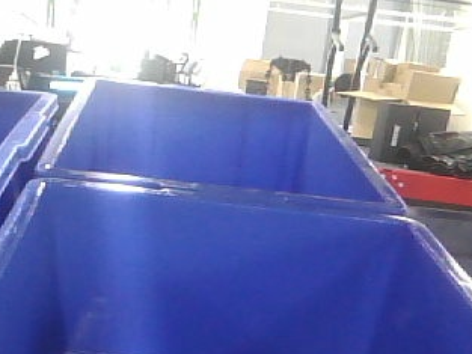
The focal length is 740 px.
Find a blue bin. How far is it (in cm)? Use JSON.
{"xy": [140, 134], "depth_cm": 109.6}
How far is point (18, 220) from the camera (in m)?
0.562
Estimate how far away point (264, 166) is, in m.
1.109
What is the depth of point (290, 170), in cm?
110.6
